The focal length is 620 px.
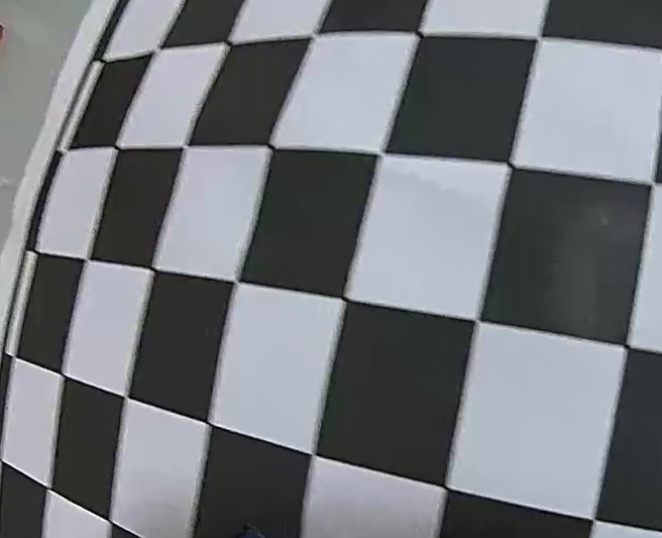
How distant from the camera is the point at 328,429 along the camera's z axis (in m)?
0.167

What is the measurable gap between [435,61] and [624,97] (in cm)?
5.9

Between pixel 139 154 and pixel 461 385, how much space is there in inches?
5.99

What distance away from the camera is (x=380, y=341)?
16.7cm

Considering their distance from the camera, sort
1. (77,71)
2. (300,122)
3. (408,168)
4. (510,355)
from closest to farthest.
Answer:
1. (510,355)
2. (408,168)
3. (300,122)
4. (77,71)

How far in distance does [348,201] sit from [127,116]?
116mm

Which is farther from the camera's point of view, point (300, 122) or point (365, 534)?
point (300, 122)

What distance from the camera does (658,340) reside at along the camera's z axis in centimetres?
13.4

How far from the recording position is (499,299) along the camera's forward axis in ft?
0.509

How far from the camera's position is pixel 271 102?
0.207m

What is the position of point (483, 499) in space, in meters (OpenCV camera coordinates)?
(0.037, 0.057, 0.144)

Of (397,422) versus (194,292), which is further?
(194,292)

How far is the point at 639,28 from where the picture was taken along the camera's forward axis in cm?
15.7

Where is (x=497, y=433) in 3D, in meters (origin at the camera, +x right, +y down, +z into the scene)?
(0.041, 0.041, 0.147)

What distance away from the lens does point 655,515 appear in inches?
4.88

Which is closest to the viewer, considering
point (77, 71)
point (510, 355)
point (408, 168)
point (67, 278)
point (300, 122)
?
point (510, 355)

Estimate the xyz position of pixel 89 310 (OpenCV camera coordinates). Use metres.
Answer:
(-0.093, 0.013, 0.223)

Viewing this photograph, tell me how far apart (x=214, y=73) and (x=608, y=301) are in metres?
0.162

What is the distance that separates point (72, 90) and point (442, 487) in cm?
23.9

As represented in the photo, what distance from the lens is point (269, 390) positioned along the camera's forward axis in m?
0.179

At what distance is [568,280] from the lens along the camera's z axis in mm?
148

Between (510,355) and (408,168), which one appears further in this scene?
(408,168)

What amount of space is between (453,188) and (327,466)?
84mm
